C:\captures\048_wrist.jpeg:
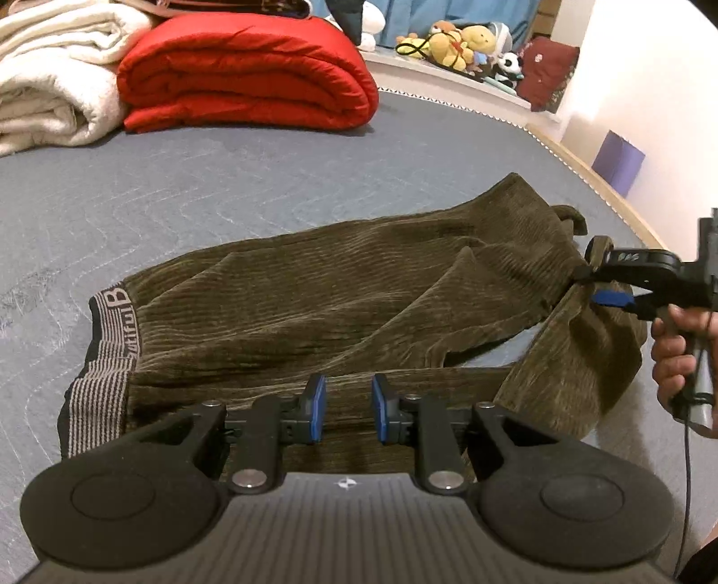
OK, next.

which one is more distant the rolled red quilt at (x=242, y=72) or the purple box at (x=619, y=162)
the purple box
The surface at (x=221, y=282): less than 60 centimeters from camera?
yes
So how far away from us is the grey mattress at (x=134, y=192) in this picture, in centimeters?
43.7 centimeters
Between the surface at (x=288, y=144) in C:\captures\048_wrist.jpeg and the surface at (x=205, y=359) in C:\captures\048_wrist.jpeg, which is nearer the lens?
the surface at (x=205, y=359) in C:\captures\048_wrist.jpeg
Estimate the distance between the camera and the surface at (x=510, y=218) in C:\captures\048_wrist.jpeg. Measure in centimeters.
49.6 centimeters
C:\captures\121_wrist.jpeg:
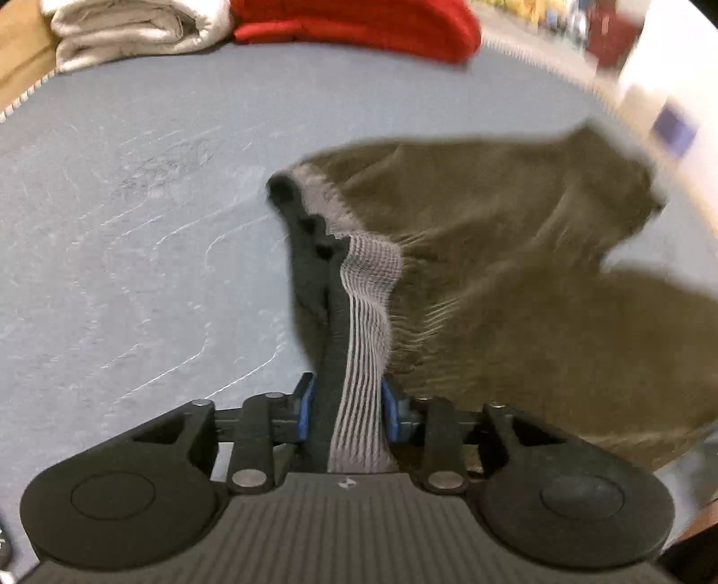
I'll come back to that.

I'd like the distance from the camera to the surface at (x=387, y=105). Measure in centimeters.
47.8 centimeters
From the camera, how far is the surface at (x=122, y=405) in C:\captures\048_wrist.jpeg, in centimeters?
17.4 centimeters
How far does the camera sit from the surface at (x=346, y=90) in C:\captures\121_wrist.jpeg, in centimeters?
49.2 centimeters
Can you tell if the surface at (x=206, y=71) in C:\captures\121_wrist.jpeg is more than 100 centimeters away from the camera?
no
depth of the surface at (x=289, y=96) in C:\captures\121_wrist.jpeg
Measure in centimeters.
45.8 centimeters
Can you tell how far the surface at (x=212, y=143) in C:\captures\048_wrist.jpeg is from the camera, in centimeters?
58.8 centimeters
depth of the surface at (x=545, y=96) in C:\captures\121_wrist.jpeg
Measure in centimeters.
71.8 centimeters
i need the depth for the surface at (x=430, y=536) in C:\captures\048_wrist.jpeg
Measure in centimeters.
4.6 centimeters
